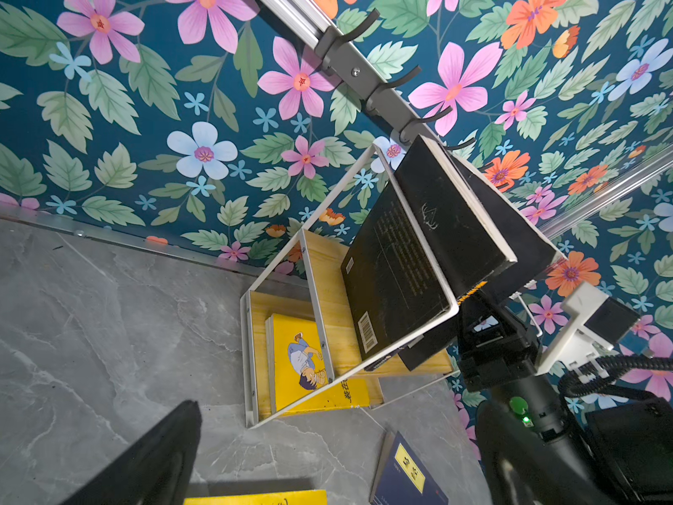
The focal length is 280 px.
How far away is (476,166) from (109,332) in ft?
2.152

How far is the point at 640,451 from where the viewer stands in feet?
0.704

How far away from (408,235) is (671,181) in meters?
0.813

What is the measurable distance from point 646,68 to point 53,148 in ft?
2.900

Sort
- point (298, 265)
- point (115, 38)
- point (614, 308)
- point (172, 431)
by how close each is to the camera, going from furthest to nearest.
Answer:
1. point (298, 265)
2. point (115, 38)
3. point (614, 308)
4. point (172, 431)

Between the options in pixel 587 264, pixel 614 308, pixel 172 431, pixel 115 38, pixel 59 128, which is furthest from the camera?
pixel 587 264

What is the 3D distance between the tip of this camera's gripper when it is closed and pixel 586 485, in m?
0.064

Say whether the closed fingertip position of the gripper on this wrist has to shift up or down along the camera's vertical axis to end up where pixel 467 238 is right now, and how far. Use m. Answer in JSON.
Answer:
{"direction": "up", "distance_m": 0.062}

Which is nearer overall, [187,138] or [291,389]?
[187,138]

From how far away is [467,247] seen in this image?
22.1 cm

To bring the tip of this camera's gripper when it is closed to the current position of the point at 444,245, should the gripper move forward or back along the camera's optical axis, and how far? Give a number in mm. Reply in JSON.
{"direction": "forward", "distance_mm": 147}

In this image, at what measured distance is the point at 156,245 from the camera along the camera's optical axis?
19.30 inches

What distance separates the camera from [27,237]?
14.44 inches

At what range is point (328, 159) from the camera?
469 mm

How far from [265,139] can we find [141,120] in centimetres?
15.0

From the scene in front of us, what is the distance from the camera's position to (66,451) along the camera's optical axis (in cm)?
29.0

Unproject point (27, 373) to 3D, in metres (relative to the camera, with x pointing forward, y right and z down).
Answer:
(0.303, -0.328, 0.120)

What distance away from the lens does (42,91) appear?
0.310m

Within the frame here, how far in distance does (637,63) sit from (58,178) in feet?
2.881

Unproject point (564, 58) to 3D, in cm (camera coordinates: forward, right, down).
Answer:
(41.6, 34.0, -26.9)

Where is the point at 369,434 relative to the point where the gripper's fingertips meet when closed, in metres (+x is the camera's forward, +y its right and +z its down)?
(0.464, 0.065, 0.287)

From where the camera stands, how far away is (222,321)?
481mm

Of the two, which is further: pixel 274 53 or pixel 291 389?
pixel 291 389

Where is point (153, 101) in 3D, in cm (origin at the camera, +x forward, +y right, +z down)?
(34.3, -21.9, -16.9)

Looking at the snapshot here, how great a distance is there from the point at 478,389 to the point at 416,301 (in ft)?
0.327

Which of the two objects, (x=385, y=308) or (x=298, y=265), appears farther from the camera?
(x=298, y=265)

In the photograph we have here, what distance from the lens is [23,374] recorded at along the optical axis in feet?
0.986
